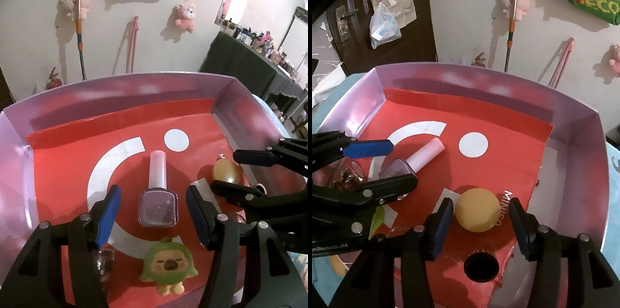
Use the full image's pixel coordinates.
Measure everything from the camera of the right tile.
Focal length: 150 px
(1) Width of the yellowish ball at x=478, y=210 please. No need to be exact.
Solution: Roughly 4 centimeters
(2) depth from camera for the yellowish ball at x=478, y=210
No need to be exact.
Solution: Roughly 11 centimeters
